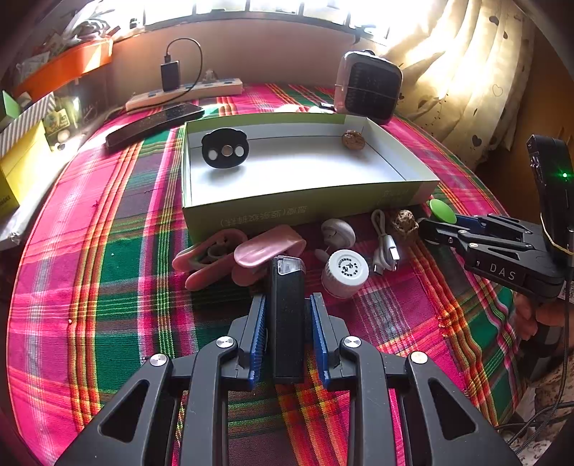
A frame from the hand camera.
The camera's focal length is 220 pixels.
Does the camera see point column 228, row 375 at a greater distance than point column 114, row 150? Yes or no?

no

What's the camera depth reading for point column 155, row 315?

11.4 cm

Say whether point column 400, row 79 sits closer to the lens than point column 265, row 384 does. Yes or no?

no

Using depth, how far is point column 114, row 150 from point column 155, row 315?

25.4 cm

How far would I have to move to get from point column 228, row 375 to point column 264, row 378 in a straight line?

4.6 cm

